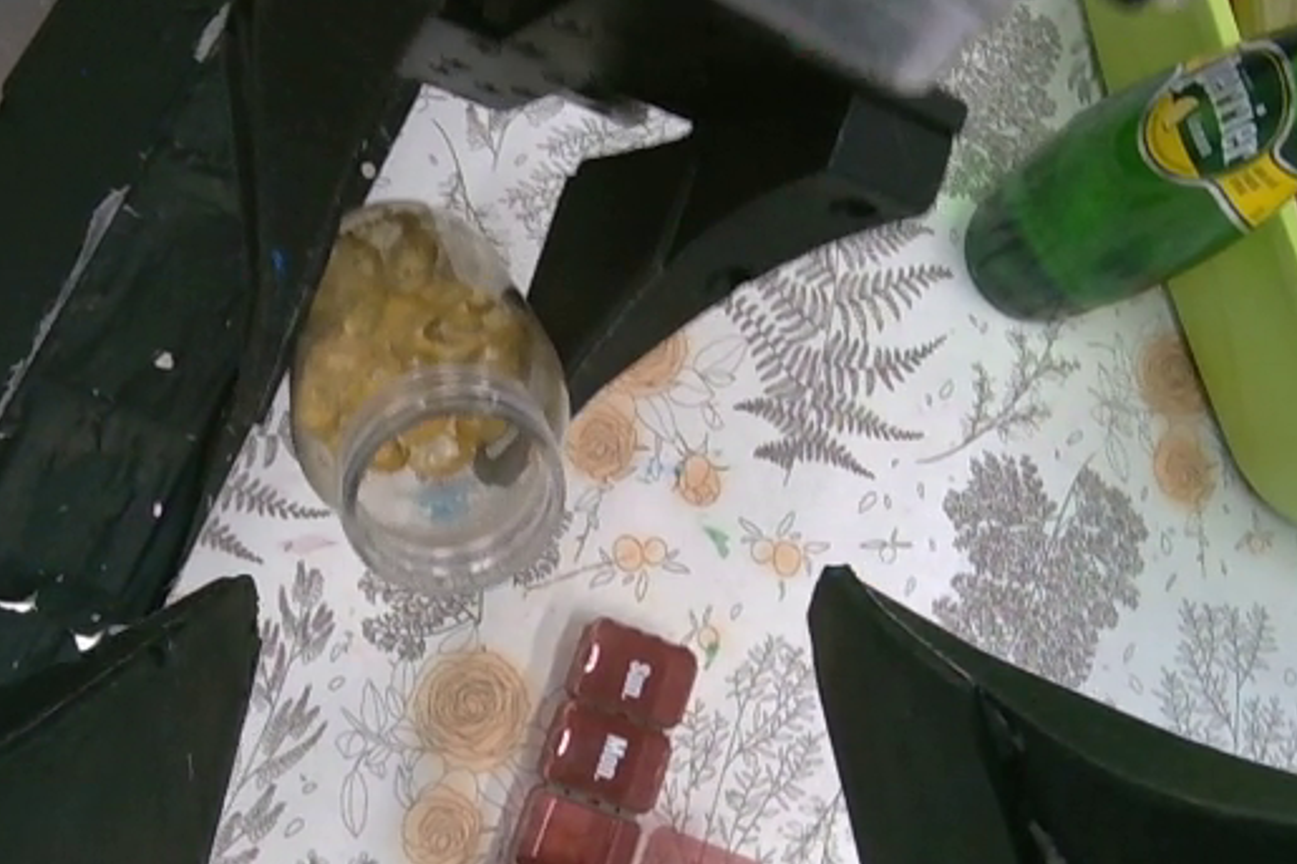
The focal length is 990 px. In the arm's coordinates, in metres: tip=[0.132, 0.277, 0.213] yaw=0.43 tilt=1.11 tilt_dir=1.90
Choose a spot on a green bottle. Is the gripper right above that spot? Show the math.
Green bottle: pixel (1189, 157)
Where the gripper would land: (428, 655)
Offset right in the picture ≈ 0.221 m
Offset up in the picture ≈ 0.147 m
Picture right, in the arm's axes = (cos(yaw), sin(yaw)) = (cos(0.43), sin(0.43)) = (0.909, 0.417)
Picture up, in the arm's axes = (-sin(yaw), cos(yaw)) = (-0.417, 0.909)
Move = offset right * picture right + offset up * picture up = 0.221 * (0.909, 0.417) + 0.147 * (-0.417, 0.909) = (0.140, 0.226) m
Target = tip + move = (0.132, 0.277) + (0.140, 0.226) = (0.272, 0.503) m
Length of the move = sqrt(0.140^2 + 0.226^2) = 0.266 m
Lined up (within 0.02 m)? 0.266 >= 0.02, so no
